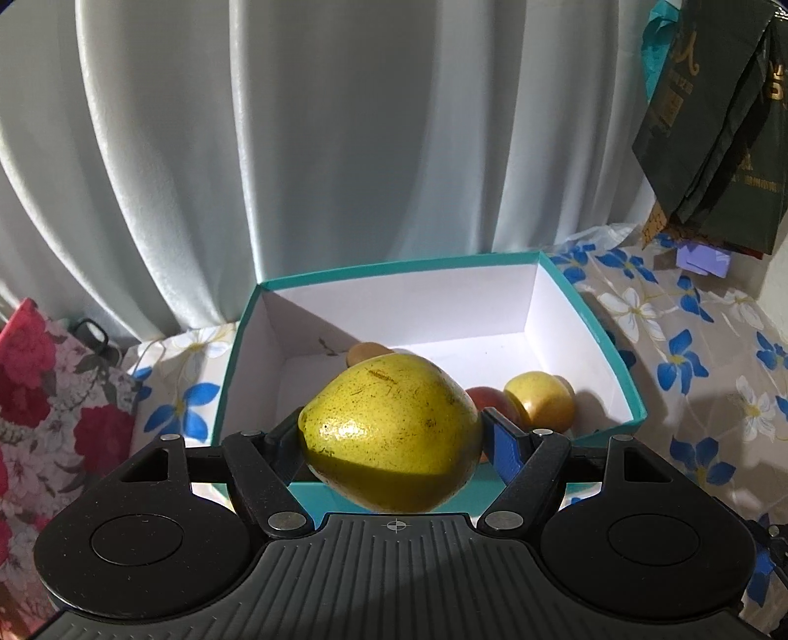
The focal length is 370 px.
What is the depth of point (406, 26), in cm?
30.0
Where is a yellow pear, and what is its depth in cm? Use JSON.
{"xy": [392, 434], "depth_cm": 10.3}
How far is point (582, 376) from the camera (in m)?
0.29
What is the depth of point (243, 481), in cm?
7.3
